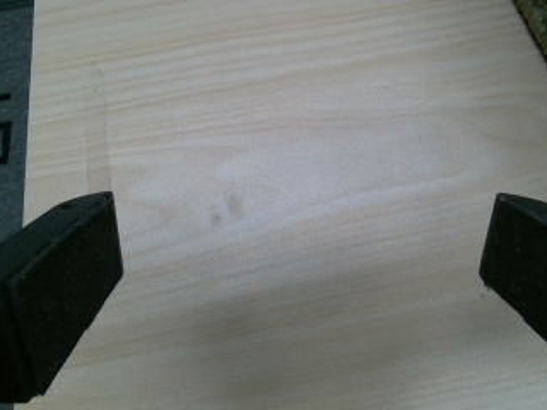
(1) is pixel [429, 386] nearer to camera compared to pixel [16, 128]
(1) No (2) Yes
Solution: 2
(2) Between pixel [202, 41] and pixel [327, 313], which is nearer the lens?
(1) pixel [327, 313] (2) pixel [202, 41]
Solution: 1
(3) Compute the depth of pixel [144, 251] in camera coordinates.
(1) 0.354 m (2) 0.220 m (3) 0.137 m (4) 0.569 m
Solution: 3
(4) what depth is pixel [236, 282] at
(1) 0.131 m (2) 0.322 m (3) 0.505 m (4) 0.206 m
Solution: 1
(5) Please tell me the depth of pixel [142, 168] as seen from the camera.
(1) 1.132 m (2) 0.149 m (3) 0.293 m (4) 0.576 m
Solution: 2
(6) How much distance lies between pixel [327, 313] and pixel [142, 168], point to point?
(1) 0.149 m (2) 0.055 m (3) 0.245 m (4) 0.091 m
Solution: 4
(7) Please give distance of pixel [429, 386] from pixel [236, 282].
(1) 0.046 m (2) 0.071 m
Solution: 2
